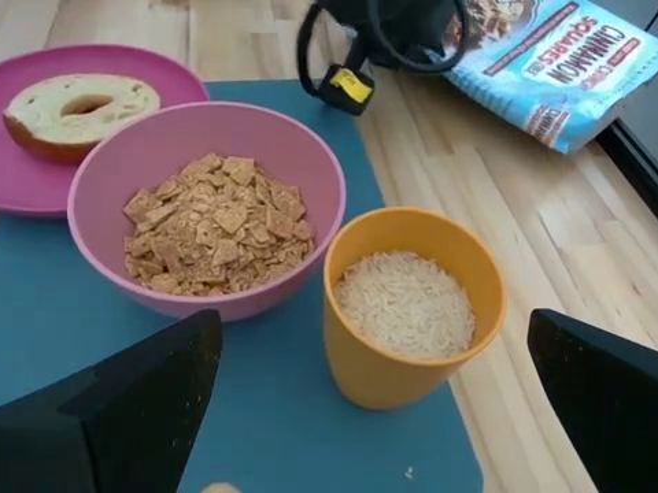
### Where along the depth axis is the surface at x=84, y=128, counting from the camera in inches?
About 13.0 inches.

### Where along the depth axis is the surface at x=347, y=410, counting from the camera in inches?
About 10.0 inches.

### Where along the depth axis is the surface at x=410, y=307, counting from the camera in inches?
About 8.2 inches.

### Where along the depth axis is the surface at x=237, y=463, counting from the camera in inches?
About 9.2 inches.

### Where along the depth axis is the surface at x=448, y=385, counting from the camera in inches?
About 10.5 inches.

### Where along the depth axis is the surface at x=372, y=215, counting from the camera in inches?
About 8.2 inches.

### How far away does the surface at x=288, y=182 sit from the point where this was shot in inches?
About 12.3 inches.

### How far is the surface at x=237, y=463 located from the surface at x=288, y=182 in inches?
About 7.0 inches.

